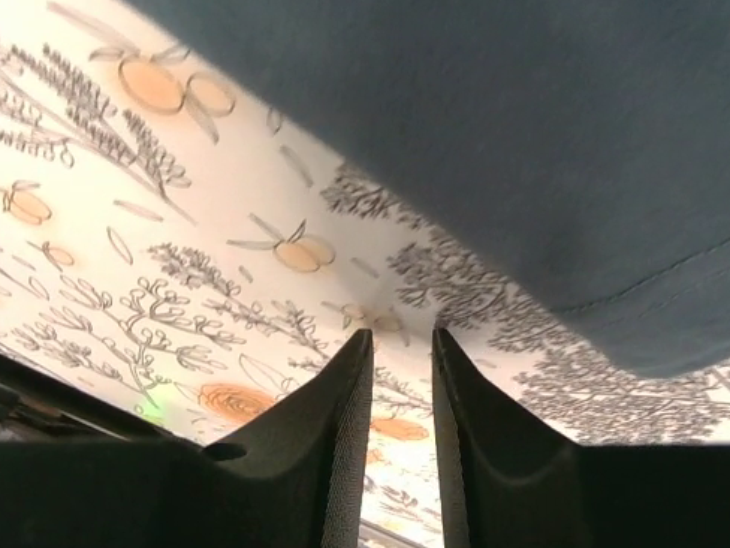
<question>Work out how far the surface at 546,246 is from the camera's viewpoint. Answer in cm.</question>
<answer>11.2</answer>
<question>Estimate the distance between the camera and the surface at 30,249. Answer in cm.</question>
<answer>16.2</answer>
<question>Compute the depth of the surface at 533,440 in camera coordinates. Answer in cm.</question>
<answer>7.7</answer>
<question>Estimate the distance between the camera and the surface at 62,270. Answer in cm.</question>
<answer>16.7</answer>
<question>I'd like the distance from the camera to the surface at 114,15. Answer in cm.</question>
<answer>9.4</answer>
